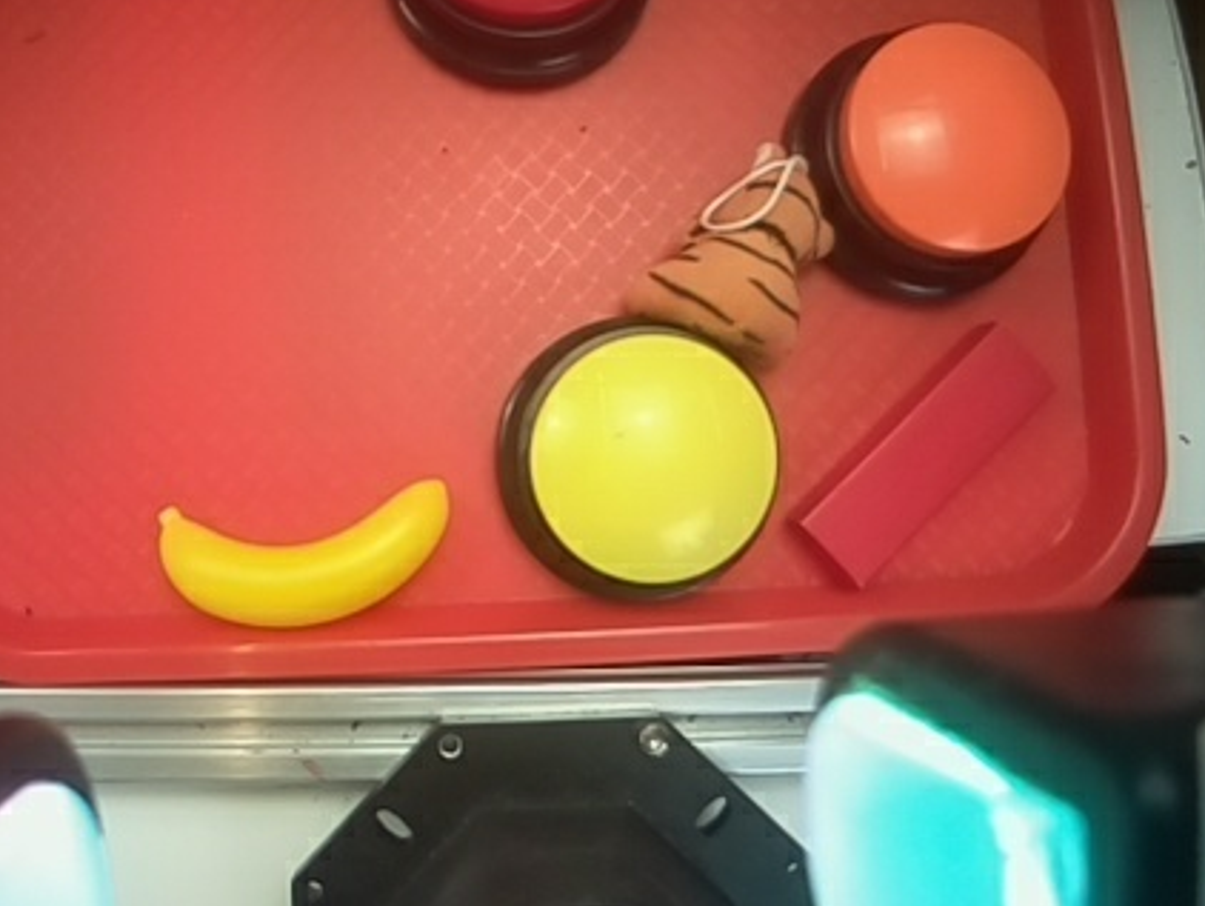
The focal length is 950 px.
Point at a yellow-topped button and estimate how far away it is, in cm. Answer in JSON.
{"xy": [646, 455], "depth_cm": 26.5}
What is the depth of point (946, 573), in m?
0.30
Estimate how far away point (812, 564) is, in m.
0.30
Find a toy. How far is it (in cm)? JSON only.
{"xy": [740, 275], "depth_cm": 26.4}
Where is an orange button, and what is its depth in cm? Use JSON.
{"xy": [952, 144], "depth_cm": 27.0}
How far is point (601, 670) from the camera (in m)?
0.29
